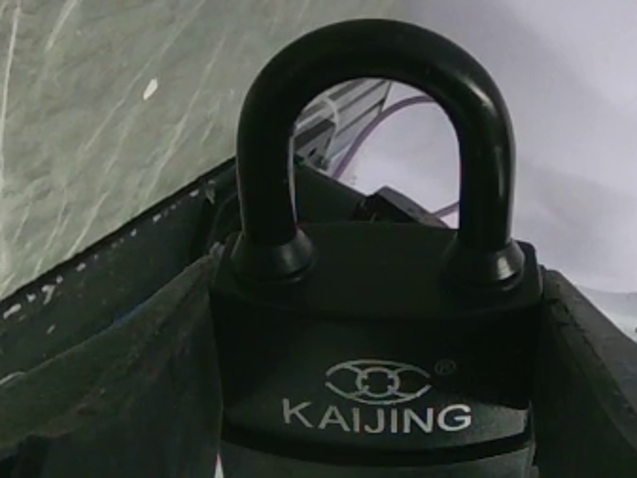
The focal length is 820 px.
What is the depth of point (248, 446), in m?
0.14
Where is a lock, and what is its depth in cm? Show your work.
Location: (375, 316)
Opposite edges: (218, 270), (539, 270)
Span in pixels = 539 - 218 = 321 px
Physical span ~ 5.2 cm
Depth = focal length * physical span / span in pixels = 820 * 5.2 / 321 = 13.3 cm
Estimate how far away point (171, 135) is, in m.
0.38
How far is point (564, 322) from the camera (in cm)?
11.4
